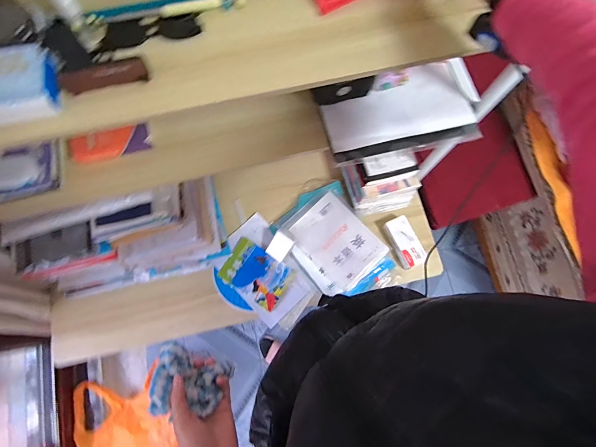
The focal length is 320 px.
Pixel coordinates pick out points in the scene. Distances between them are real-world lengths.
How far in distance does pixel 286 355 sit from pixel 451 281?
1.22 meters

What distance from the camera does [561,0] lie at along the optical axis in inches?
13.00

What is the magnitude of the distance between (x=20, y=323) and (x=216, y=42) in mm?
959

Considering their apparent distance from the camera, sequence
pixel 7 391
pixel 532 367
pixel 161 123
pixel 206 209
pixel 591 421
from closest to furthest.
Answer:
pixel 591 421, pixel 532 367, pixel 161 123, pixel 206 209, pixel 7 391

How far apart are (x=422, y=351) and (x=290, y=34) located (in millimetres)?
467

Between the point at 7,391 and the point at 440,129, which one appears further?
the point at 7,391

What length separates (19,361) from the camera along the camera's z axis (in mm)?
1328

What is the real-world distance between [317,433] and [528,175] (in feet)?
3.93

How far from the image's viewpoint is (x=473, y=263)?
1.52 m

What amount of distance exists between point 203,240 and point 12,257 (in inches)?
18.33

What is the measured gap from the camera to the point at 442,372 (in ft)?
0.77

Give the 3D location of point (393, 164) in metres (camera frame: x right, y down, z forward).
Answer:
(0.280, -0.171, 0.938)

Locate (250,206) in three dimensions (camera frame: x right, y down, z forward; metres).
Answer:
(-0.166, -0.060, 1.115)

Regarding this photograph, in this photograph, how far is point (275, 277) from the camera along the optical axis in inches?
39.13

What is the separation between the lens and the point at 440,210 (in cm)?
108.3

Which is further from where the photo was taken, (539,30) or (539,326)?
(539,30)

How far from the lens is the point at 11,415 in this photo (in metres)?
1.29

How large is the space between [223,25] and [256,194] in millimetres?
666

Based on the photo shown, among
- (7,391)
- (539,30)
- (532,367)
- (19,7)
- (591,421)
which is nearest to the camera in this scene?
(591,421)

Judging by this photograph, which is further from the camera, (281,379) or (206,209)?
(206,209)

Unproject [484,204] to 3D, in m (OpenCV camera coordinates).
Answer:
(0.628, -0.063, 1.080)

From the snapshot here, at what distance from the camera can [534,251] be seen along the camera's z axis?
1205 mm

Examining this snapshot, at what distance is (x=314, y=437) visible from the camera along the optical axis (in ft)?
0.89
